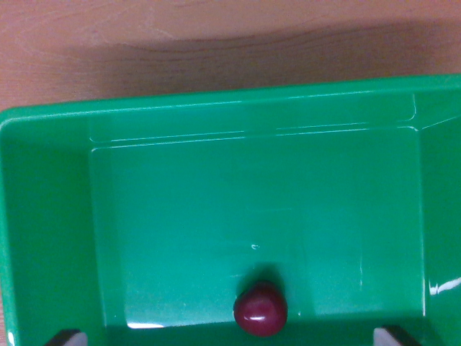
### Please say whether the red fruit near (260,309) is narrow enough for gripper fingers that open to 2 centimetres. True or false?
False

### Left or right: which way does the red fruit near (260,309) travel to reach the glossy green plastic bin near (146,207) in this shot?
Left

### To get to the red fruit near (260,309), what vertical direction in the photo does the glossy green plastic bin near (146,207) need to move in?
Down

